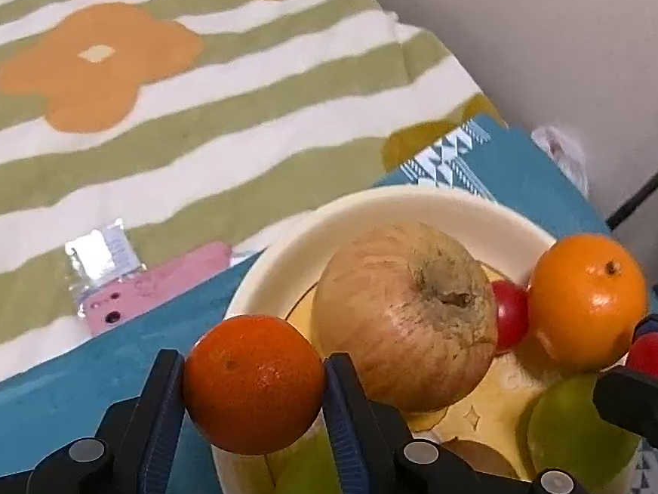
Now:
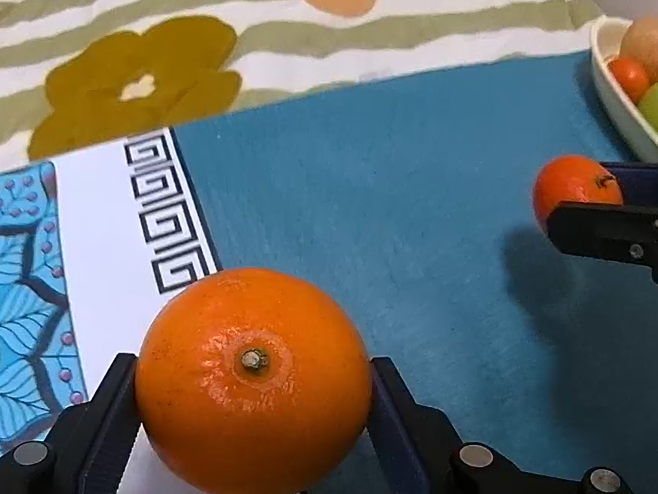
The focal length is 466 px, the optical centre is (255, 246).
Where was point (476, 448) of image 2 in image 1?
on the gripper
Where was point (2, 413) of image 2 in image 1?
out of view
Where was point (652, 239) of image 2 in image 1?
moved
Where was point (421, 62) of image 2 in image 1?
[172, 188]
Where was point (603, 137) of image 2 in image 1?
out of view
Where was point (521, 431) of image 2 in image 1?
out of view
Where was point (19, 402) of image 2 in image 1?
out of view
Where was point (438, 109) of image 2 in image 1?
out of view
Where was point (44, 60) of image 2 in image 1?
out of view
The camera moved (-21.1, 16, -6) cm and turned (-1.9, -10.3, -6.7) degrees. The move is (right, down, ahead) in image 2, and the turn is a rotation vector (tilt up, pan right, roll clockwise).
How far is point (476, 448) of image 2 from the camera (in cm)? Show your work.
Same point in image 1: it moves with the camera, so can't triangulate
Depth ≈ 7.4 cm
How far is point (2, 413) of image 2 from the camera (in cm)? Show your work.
Same point in image 1: out of view, so can't triangulate
Depth ≈ 15.5 cm
